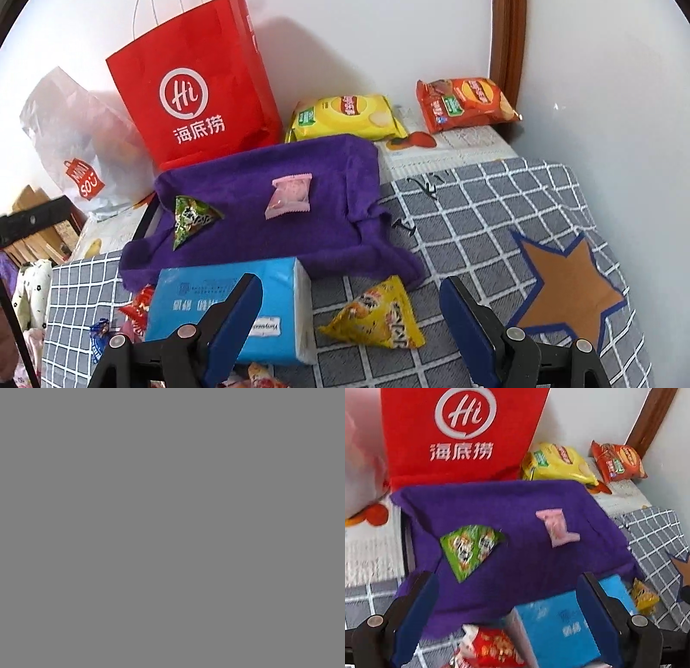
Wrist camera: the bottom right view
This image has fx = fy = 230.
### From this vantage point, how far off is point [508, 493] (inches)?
15.5 in.

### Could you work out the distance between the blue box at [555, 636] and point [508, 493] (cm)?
25.3 cm.

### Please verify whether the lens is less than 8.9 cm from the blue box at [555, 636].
No.

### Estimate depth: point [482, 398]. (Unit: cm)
26.5 cm.

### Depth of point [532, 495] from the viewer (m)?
0.411 m.

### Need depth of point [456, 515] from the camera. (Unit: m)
0.350 m.

